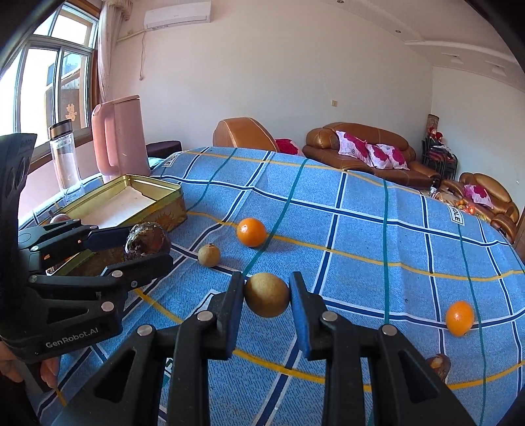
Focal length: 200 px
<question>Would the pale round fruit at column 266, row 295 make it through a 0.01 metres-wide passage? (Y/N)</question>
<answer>N</answer>
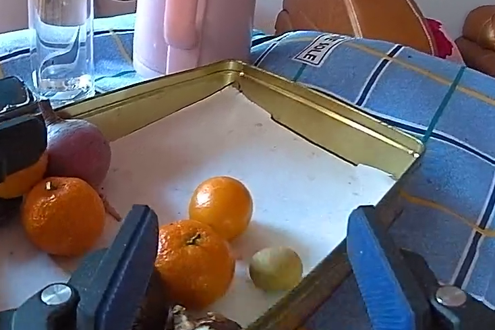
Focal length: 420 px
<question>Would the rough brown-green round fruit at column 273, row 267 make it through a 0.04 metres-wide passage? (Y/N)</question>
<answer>Y</answer>
